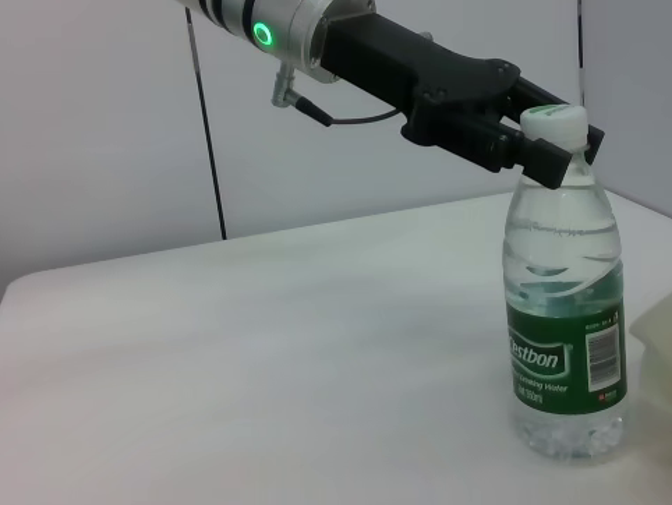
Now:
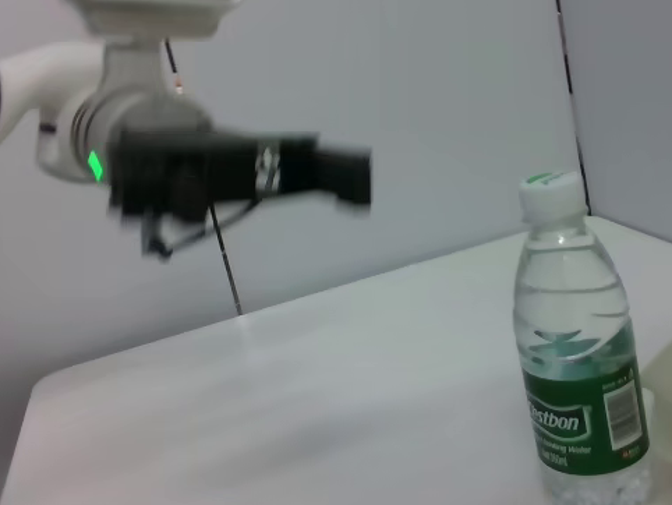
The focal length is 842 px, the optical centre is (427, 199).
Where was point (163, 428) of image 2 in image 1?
[137, 336]
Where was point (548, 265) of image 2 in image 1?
[545, 201]
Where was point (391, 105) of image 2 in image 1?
hidden
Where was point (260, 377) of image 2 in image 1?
[240, 298]
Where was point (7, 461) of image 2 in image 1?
out of view
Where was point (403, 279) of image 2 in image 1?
[395, 222]
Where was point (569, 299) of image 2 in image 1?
[565, 234]
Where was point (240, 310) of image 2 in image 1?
[225, 236]
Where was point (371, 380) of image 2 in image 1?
[352, 311]
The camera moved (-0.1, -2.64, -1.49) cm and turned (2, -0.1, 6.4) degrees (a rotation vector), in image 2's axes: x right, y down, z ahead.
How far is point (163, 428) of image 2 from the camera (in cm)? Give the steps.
Match in image 1: (137, 336)
Lens distortion: small
Without the rotation = (137, 336) rotated by (-2, 0.1, -6.4) degrees = (155, 398)
Parallax in y = 398 - 428 = -30 px
Pixels from centre = 398 - 199 = 199 px
Depth = (focal length · move down - pixels from centre · move ahead) / parallax = (842 · (-2.64) - 199 · (-1.49)) / (-30) = (-2222.88 - (-296.51)) / (-30) = -1926.37 / (-30) = 64.2 cm
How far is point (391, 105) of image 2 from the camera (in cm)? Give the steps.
Match in image 1: hidden, so can't triangulate
Estimated depth ≈ 86.4 cm
